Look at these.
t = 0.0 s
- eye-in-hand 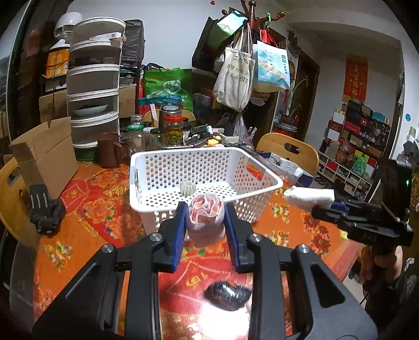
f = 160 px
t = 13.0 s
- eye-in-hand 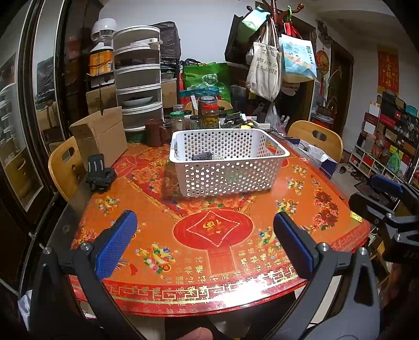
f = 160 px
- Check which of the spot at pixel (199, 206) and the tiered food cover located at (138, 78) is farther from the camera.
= tiered food cover located at (138, 78)
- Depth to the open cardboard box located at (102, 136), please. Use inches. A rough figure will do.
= 19
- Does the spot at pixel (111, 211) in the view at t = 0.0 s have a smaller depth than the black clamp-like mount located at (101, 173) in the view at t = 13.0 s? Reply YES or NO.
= YES
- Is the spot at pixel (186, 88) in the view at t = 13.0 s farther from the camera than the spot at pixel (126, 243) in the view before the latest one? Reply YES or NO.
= YES
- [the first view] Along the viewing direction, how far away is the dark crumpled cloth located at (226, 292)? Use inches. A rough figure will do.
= 7
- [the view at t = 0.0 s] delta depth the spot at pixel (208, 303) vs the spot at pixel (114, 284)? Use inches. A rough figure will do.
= 6
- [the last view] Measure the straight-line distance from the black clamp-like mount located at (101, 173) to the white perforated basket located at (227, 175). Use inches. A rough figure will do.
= 15
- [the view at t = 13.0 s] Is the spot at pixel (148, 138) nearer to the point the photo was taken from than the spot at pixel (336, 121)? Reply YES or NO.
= YES
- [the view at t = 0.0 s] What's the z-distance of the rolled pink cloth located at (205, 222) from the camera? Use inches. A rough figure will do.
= 4
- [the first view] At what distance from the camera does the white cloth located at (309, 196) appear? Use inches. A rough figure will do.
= 7
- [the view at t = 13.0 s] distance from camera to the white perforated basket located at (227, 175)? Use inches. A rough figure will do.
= 15
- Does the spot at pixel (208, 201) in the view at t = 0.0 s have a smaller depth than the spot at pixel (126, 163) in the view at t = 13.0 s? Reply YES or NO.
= YES
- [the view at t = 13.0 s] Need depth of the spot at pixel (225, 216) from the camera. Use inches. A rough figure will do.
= 15
